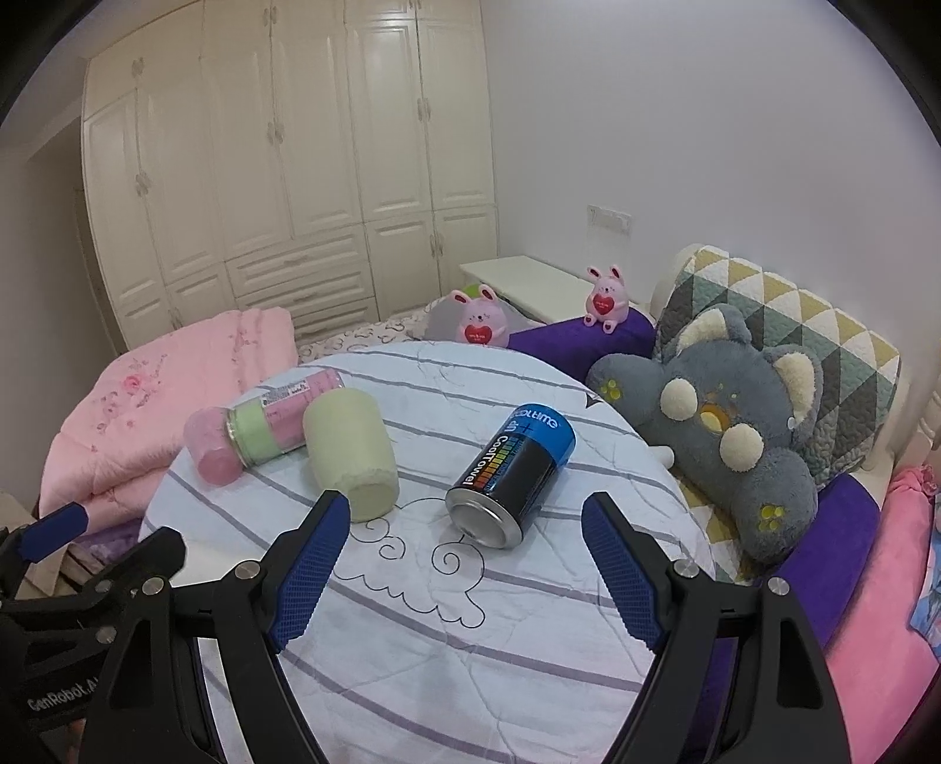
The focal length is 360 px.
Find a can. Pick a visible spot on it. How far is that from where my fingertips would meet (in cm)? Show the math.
Where the fingertips would meet: pixel (466, 503), depth ≈ 12.9 cm
Can: pixel (510, 475), depth ≈ 24.7 cm
Forward = object depth - fingertip depth = 24.7 - 12.9 = 11.8 cm
Right of the fingertips ≈ 3.1 cm
Down from the fingertips ≈ 1.3 cm
Straight-line distance = sqrt(forward^2 + right^2 + down^2) = sqrt(11.8^2 + 3.1^2 + 1.3^2) = 12.3 cm
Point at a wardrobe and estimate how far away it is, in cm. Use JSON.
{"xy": [283, 177], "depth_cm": 141.7}
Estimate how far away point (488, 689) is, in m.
0.171
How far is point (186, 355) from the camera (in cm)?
99.4
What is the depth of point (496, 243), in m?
2.087
